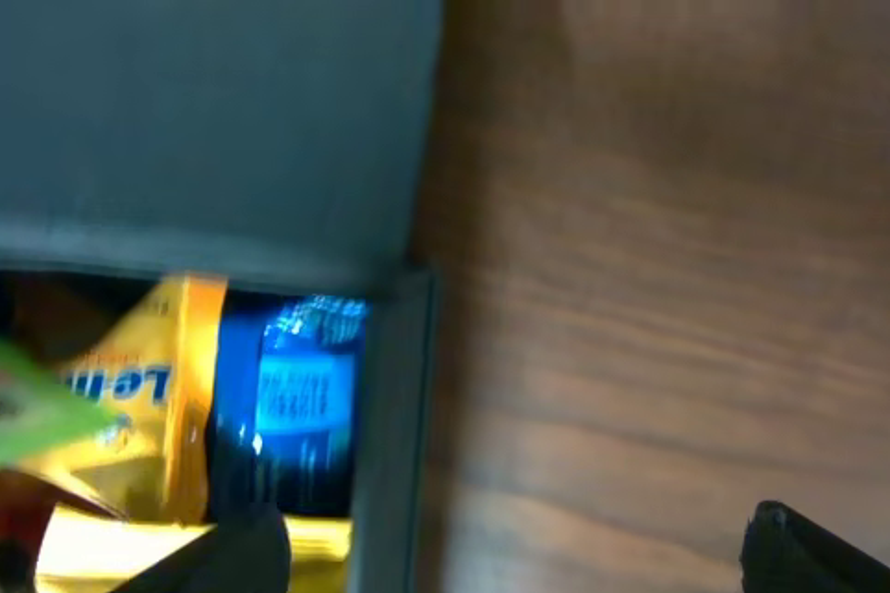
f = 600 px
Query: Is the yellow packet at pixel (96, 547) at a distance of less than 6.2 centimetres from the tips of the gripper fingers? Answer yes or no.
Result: No.
